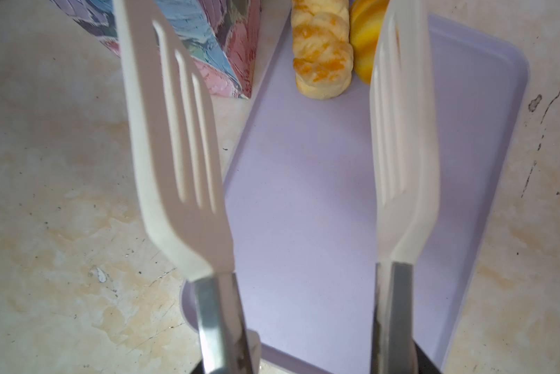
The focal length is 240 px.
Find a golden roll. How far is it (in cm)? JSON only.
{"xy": [319, 19], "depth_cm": 21.7}
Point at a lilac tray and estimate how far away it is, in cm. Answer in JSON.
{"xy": [300, 196], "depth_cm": 25.1}
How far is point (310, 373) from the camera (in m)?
0.236
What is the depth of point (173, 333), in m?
0.245
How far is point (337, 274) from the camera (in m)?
0.245
